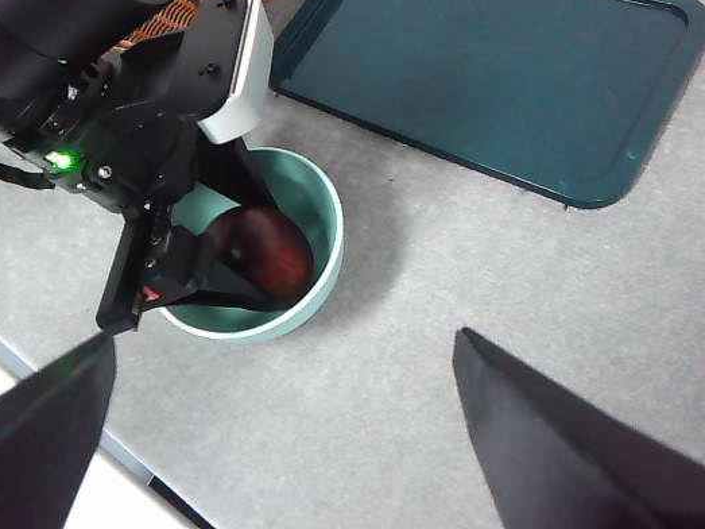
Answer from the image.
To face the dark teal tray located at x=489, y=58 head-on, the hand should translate 13.8 cm right and 1.4 cm up.
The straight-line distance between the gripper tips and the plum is 20.5 cm.
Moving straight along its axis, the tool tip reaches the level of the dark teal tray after 31.5 cm.
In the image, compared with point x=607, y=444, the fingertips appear higher.
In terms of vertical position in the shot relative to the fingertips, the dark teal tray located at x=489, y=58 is further up.
